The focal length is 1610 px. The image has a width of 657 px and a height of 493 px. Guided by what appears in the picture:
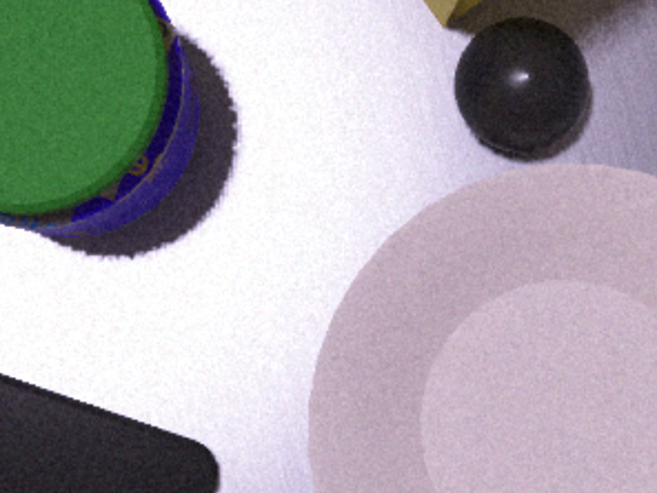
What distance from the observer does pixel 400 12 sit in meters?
0.495

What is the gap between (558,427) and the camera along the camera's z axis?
48.9 cm

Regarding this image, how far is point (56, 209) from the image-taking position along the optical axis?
0.398m

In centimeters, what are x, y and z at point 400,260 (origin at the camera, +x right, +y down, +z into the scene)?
(2.1, 0.4, 47.4)

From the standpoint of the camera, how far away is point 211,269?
0.492 metres

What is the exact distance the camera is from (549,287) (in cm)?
49.0

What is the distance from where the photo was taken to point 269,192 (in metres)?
0.493

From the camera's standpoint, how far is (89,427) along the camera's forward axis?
48.2cm

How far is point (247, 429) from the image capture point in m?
0.491
